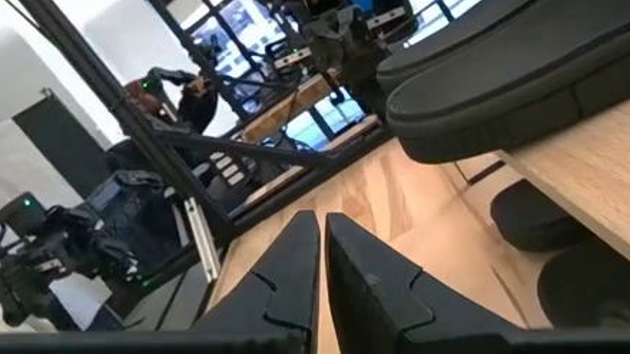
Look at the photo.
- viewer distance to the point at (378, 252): 83 mm
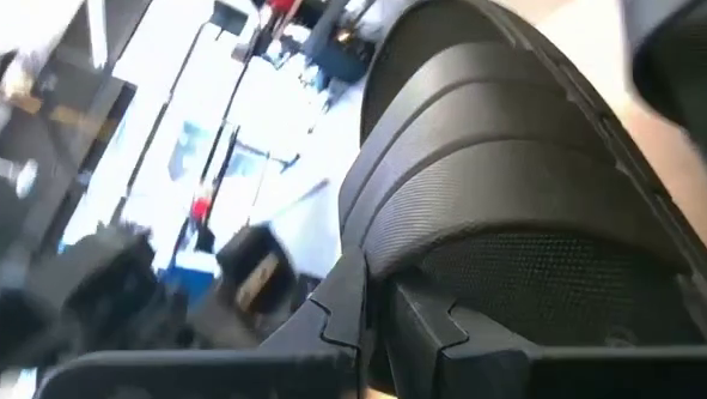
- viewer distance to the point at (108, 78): 3731 mm
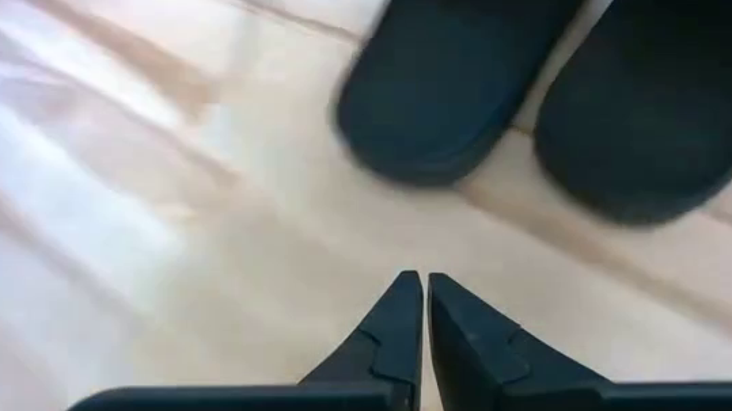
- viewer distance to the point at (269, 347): 206 mm
